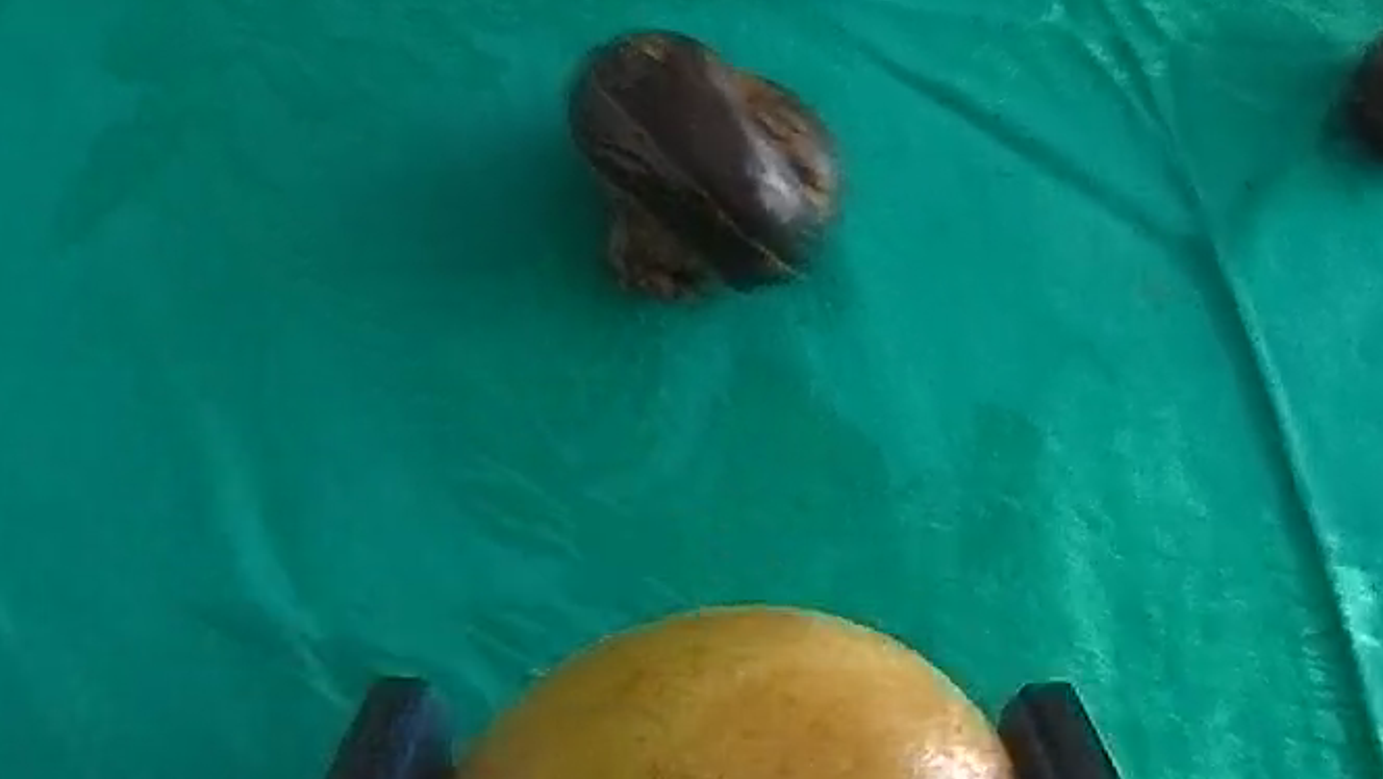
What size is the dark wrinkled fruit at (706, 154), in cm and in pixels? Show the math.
Physical span ≈ 3.4 cm
Endpoints: (669, 33), (747, 286)
Span in the image = √((747 − 669)² + (286 − 33)²) = 265 px
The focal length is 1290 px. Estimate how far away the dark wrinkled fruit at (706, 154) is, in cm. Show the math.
Depth = focal length × physical span / span in the image = 1290 × 3.4 / 265 = 16.6 cm
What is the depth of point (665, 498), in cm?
16.4
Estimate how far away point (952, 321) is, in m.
0.188
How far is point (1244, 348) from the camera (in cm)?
20.0
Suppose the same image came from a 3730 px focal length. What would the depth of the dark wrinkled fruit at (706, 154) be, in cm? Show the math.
Depth = focal length × physical span / span in the image = 3730 × 3.4 / 265 = 47.9 cm
